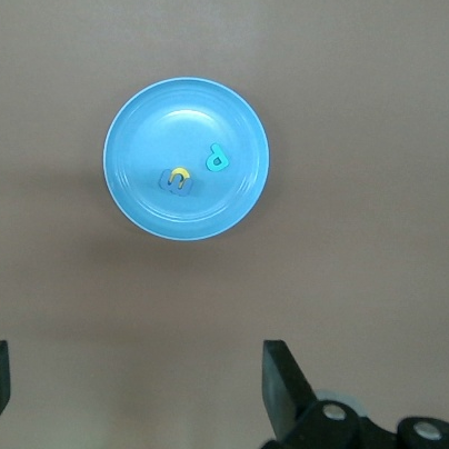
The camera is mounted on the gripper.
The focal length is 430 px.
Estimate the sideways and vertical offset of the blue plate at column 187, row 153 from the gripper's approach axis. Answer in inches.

1.5in to the right, 2.8in up

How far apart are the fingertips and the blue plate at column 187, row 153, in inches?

15.0in

